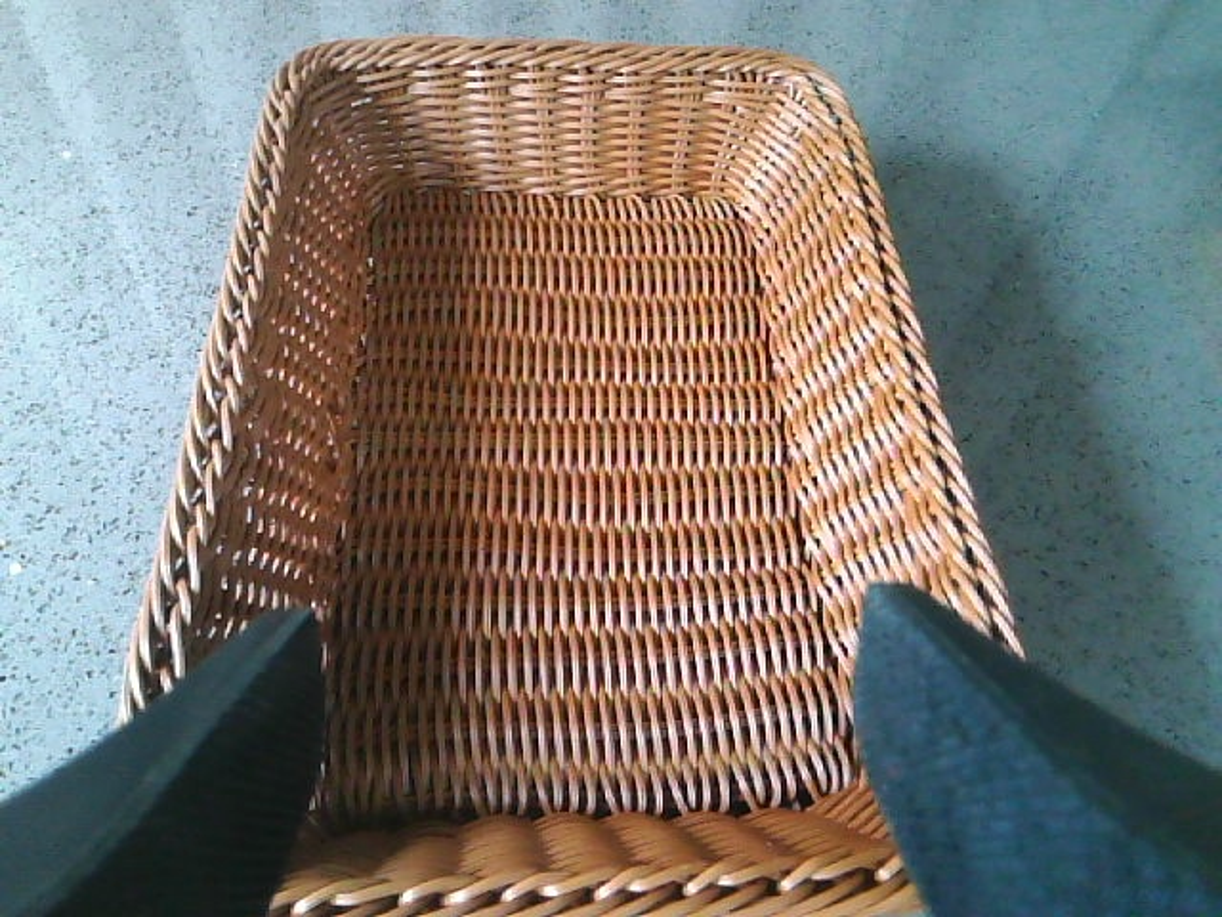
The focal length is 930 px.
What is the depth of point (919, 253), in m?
0.45
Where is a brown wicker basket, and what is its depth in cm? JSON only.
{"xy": [566, 409], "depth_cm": 36.9}
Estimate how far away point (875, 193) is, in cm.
37.0
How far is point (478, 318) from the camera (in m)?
0.39
